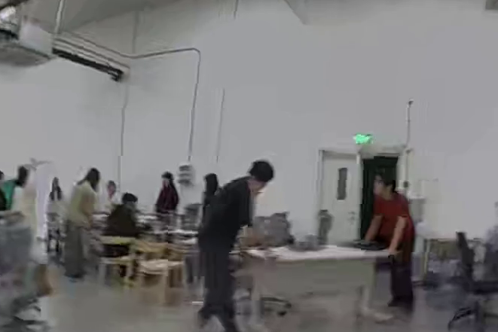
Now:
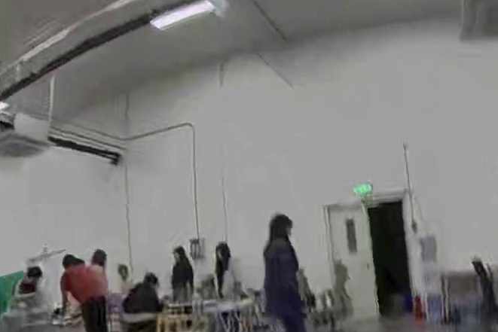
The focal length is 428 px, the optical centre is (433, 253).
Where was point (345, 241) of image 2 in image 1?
[335, 189]
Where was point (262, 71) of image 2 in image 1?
[278, 6]
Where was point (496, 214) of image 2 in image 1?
[490, 186]
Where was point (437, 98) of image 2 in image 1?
[450, 61]
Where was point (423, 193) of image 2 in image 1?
[420, 153]
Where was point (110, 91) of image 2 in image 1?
[121, 6]
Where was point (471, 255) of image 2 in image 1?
[456, 228]
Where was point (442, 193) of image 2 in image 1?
[440, 156]
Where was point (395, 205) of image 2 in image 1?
[391, 161]
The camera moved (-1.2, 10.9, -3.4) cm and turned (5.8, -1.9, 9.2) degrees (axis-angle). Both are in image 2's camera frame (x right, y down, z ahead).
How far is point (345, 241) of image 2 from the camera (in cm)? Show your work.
Match in image 1: (335, 189)
Lens distortion: small
With the camera's turn undone = (335, 189) rotated by (-5.8, 1.9, -9.2) degrees = (345, 248)
Shift in y = 248 − 241 = 7 px, too small to triangulate
Depth by eye ≈ 710.8 cm
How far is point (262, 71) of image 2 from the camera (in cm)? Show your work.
Match in image 1: (278, 6)
Lens distortion: too large to triangulate
Depth by eye ≈ 706.6 cm
